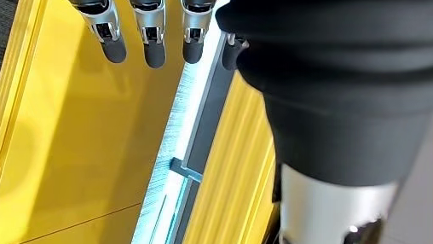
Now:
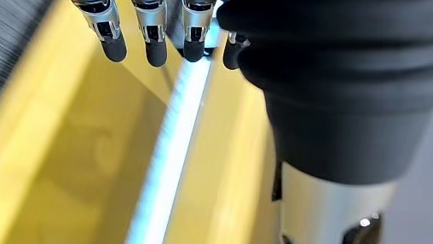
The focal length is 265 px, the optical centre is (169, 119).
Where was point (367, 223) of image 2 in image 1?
on the gripper
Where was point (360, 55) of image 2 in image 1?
on the gripper
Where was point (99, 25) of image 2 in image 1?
on the gripper
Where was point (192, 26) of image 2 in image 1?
on the gripper
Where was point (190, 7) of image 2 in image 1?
on the gripper
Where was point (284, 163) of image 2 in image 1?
on the gripper
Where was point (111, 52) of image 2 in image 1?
on the gripper
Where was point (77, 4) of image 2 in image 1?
on the gripper
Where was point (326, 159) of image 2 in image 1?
on the gripper
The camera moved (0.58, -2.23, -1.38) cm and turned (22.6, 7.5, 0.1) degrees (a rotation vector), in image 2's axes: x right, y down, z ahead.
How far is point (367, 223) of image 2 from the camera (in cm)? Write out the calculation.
Same point in image 1: it moves with the camera, so can't triangulate
Depth: about 5.0 cm
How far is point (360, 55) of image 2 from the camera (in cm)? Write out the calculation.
Same point in image 1: it moves with the camera, so can't triangulate
Depth: about 4.0 cm
